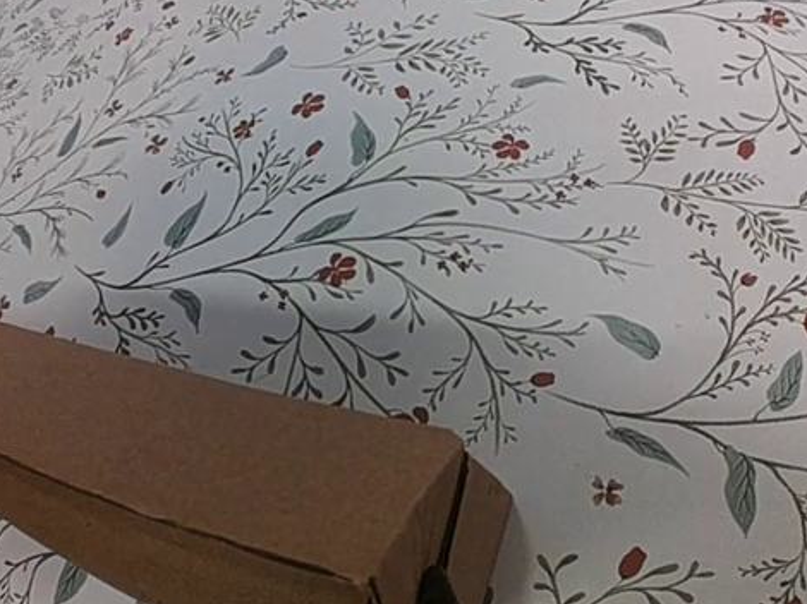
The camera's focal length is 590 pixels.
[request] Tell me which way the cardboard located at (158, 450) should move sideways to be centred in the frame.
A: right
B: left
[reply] A
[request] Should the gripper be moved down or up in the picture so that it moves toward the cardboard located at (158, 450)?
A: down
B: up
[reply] B
